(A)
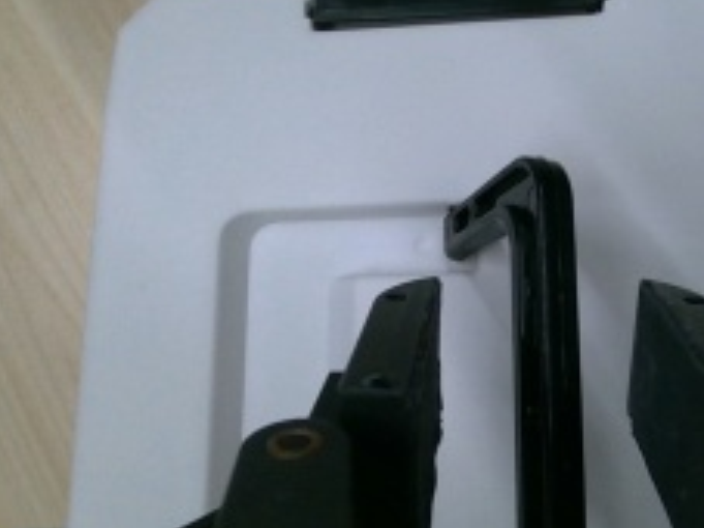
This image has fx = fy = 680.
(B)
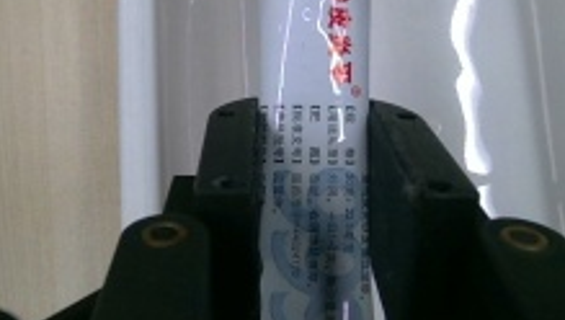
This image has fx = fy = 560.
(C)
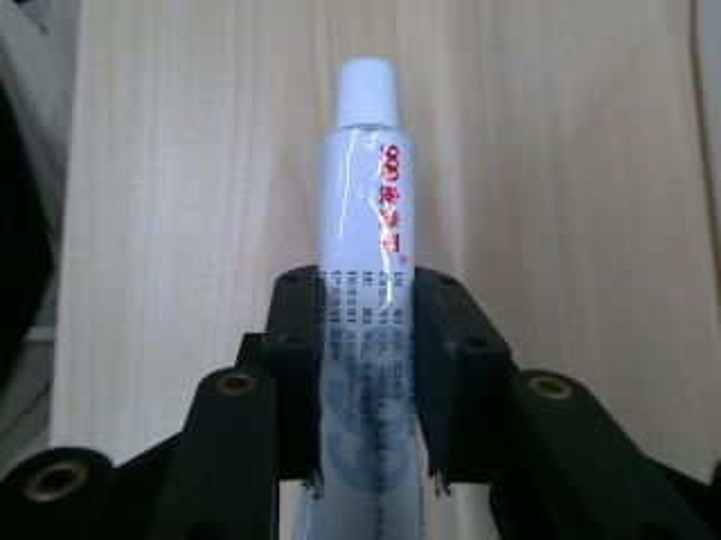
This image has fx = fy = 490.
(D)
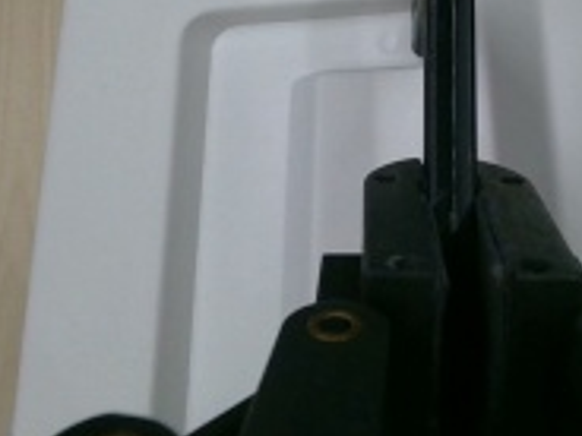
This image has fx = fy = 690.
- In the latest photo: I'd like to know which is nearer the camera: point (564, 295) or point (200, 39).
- Point (564, 295).
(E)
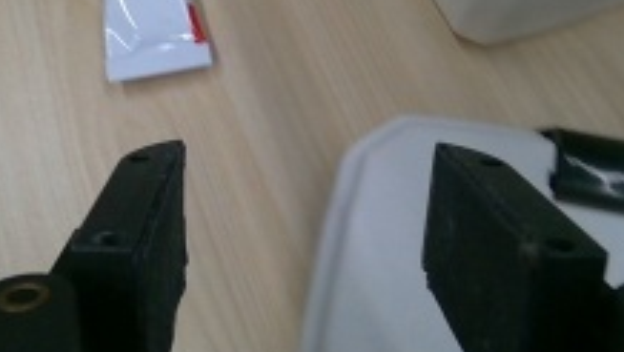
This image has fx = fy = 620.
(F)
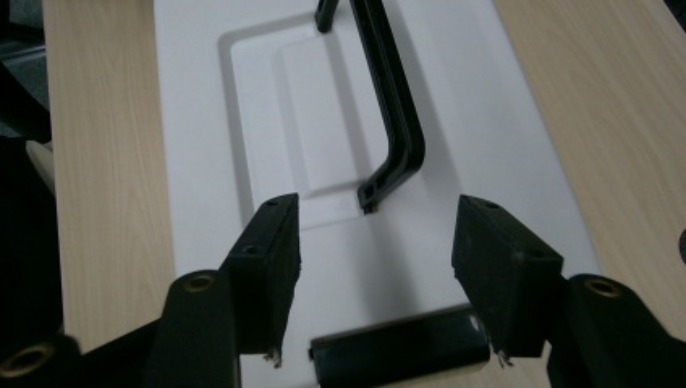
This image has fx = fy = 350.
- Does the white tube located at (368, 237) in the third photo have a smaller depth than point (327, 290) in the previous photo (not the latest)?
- Yes.
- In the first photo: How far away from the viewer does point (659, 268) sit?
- 13.5 centimeters.
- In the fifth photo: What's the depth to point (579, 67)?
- 21.4 centimeters.
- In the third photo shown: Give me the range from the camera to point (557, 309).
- 14.5 centimeters.
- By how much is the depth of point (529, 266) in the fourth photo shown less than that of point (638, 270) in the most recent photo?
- 20.1 centimeters.
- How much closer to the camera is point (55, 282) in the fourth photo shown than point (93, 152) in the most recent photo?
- 18.9 centimeters.
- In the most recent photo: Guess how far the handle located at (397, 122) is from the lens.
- 11.4 centimeters.
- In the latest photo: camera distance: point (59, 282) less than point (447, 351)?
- No.
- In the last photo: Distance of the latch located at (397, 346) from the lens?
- 13.7 centimeters.
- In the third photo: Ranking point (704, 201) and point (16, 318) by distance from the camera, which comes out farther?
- Point (16, 318).
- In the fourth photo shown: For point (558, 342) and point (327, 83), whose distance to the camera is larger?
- Point (327, 83).
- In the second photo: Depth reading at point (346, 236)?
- 8.5 centimeters.
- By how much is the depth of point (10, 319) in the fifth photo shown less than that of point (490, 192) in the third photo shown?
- 8.9 centimeters.
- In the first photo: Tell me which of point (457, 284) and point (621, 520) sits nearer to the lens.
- Point (621, 520).
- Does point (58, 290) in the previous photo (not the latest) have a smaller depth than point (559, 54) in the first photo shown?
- Yes.
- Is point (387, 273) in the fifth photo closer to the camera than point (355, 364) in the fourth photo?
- No.
